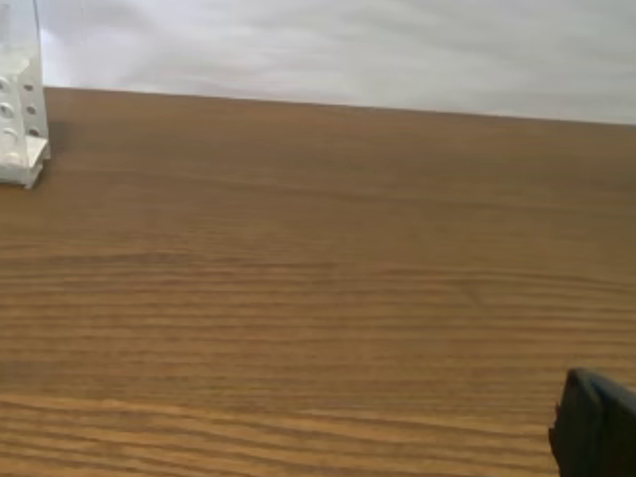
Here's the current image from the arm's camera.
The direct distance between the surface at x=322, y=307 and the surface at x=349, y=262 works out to 5.0 centimeters.
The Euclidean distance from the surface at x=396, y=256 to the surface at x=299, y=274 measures 7.0 centimeters.
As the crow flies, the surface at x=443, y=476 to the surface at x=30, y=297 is 23.9 centimeters.
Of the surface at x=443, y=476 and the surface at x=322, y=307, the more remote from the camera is the surface at x=322, y=307.
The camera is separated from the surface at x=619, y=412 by 8.5 centimeters.
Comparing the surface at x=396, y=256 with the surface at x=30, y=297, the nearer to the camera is the surface at x=30, y=297.
